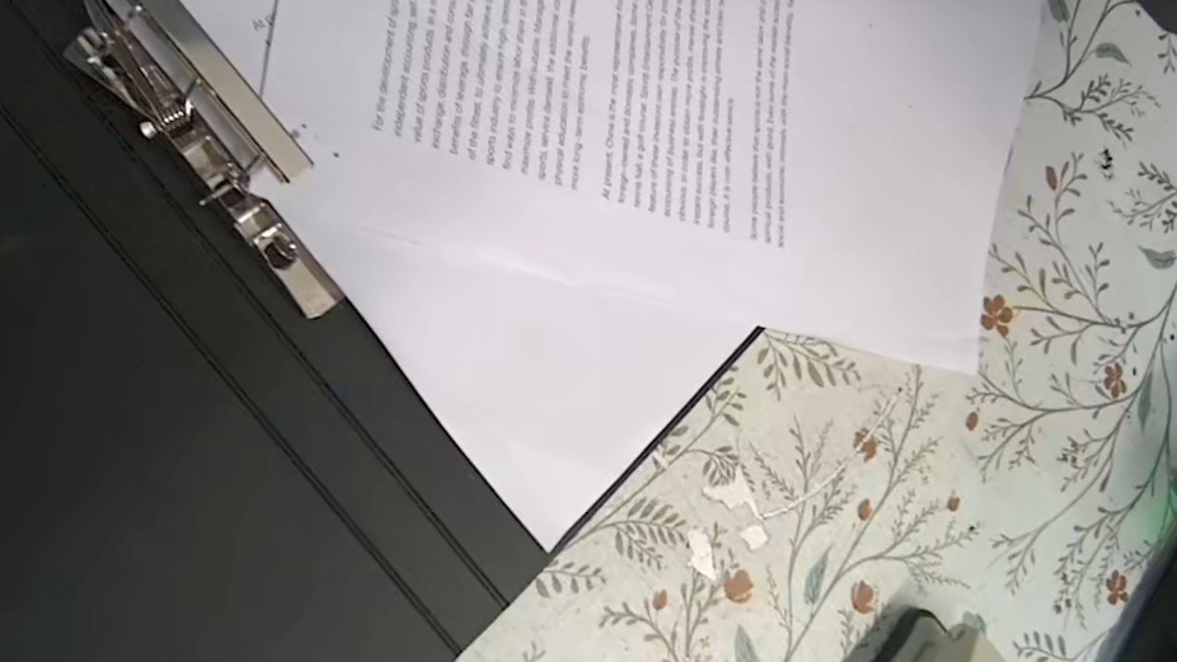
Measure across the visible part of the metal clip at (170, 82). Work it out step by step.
Actual size ≈ 2.9 cm
Endpoints: (138, 112), (214, 43)
Size in pixels = √((214 - 138)² + (112 - 43)²) = 103 px
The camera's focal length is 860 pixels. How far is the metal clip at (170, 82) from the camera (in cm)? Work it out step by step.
Depth = focal length · actual size / size in pixels = 860 · 2.9 / 103 = 24.2 cm
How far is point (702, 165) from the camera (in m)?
0.335
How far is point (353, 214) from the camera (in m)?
0.275
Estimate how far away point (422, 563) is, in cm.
26.8
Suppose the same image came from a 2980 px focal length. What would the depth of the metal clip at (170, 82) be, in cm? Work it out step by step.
Depth = focal length · actual size / size in pixels = 2980 · 2.9 / 103 = 83.9 cm
